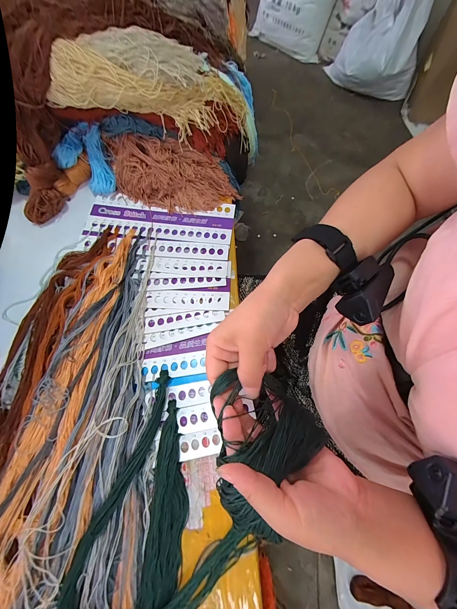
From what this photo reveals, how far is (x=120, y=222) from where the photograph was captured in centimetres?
41.0

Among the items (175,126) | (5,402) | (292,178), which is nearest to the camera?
(5,402)

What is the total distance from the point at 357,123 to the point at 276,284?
143.3cm

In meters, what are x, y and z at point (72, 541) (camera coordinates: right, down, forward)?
(-0.168, 0.257, 0.271)

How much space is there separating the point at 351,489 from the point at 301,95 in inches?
58.36

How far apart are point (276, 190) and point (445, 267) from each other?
41.17 inches

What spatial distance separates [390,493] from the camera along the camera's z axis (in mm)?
194

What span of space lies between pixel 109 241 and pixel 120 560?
0.407 meters

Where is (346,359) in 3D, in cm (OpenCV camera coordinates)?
(14.6, 6.8, 31.0)

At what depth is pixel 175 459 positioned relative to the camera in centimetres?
30.3

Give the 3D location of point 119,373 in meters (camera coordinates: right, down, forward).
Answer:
(-0.140, 0.088, 0.321)

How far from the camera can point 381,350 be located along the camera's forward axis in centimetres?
27.7

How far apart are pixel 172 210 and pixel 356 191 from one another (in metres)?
0.280

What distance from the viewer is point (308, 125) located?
1.201 m

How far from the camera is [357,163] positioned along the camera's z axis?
1090 mm

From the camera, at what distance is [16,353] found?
0.344m

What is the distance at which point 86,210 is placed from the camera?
418 millimetres

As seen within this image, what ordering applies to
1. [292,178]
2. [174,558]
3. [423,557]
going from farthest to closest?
[292,178]
[174,558]
[423,557]

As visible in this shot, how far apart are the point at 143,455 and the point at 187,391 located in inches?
3.45

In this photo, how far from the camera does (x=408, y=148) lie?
0.801 feet

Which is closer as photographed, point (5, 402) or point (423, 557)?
point (423, 557)

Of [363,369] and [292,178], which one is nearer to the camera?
[363,369]

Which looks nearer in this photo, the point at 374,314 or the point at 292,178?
the point at 374,314
